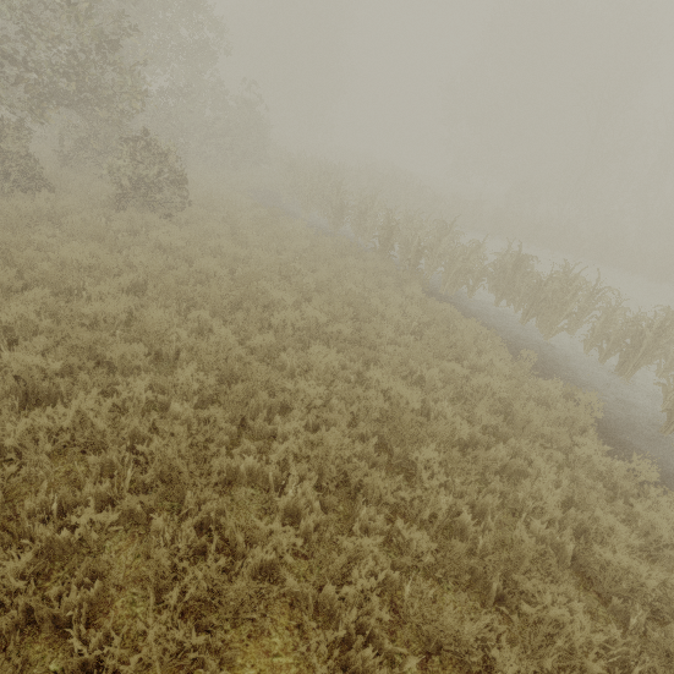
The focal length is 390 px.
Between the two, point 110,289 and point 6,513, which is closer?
point 6,513

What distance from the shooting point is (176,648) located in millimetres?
2817

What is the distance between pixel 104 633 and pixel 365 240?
14.2 meters

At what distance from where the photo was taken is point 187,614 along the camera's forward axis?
3271 millimetres

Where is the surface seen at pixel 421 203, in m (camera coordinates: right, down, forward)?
(4.86, -7.74, 23.12)

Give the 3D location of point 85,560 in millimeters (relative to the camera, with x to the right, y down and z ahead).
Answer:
(-2079, 1844, 3114)

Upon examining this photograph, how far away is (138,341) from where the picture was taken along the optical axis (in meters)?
6.26

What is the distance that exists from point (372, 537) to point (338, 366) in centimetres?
325

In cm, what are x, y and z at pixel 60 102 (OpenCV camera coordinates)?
(-881, -746, 1230)

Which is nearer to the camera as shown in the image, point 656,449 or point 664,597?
point 664,597

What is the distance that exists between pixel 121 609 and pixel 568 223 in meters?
29.5

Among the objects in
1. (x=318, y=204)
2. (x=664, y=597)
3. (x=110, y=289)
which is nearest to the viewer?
(x=664, y=597)

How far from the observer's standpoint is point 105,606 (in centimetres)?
318

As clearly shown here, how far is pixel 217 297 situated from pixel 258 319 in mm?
931

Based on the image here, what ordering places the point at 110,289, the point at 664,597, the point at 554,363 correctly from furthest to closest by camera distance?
1. the point at 554,363
2. the point at 110,289
3. the point at 664,597

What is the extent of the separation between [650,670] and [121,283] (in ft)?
28.4

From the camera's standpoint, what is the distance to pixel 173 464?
4.17m

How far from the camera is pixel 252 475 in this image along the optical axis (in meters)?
4.57

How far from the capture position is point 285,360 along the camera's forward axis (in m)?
6.64

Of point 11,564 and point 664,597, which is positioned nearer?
point 11,564

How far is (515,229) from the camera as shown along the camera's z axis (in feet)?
75.3

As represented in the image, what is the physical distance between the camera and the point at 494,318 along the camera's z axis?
38.4 ft
